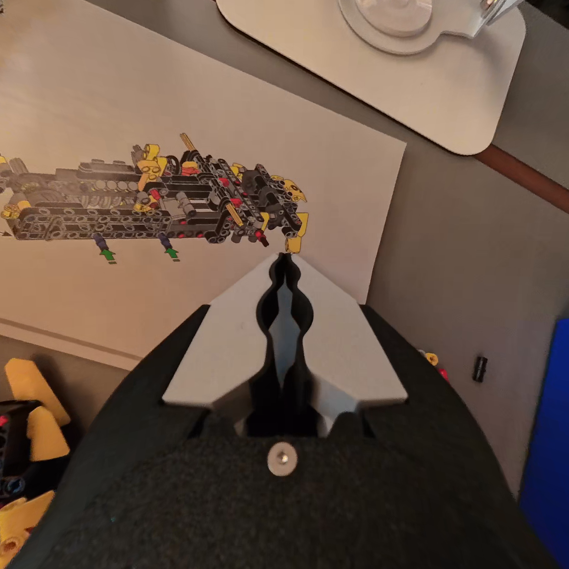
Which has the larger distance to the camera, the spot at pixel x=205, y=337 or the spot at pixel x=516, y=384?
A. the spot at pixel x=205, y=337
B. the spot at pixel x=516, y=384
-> B.
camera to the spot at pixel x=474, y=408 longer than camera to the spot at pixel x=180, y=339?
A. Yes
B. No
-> A.
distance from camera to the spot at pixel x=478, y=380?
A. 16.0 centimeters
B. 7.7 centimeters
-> A.
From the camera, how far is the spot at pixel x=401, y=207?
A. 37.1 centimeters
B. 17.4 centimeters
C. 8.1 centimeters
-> B.
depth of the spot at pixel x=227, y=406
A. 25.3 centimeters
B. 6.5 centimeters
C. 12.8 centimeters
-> B.
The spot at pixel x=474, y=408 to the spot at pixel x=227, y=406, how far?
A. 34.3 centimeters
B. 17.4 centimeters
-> B.
